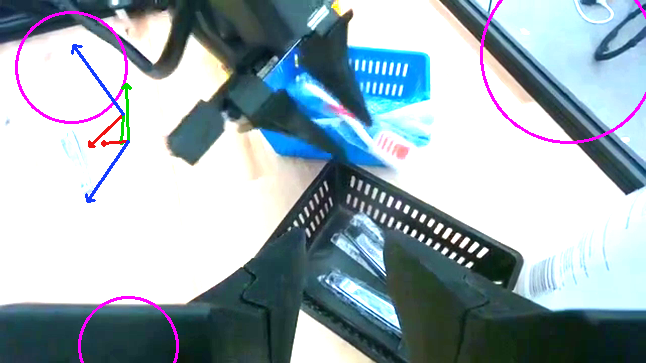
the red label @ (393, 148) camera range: 274 mm
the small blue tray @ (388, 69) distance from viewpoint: 335 mm
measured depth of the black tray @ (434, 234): 255 mm
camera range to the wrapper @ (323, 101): 263 mm
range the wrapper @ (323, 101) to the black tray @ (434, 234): 137 mm
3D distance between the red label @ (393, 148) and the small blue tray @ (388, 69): 107 mm
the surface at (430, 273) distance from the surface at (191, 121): 148 mm
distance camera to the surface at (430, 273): 73 mm
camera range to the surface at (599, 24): 1654 mm
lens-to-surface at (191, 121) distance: 175 mm
